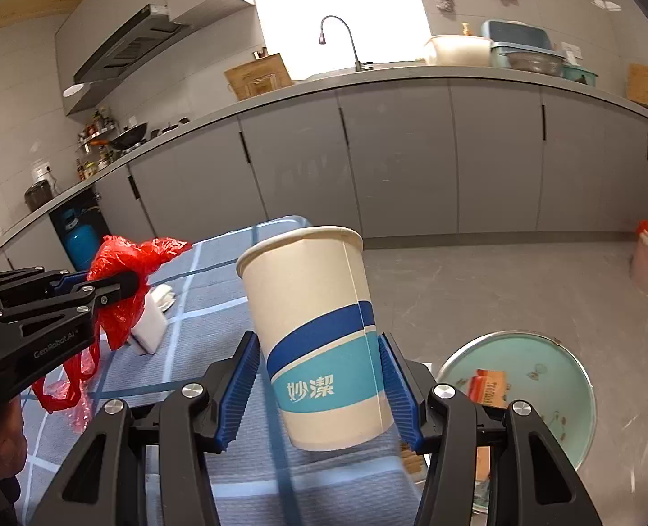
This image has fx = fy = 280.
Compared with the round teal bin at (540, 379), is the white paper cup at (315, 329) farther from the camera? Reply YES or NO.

NO

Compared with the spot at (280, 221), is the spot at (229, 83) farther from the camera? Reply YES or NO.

YES

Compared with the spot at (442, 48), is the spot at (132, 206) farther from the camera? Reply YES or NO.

YES

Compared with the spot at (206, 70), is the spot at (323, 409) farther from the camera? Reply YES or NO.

NO

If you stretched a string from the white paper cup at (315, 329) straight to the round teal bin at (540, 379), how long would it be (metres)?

0.375

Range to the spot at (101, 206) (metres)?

1.467

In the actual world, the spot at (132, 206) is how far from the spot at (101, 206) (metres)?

0.391

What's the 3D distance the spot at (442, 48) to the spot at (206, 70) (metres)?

1.447

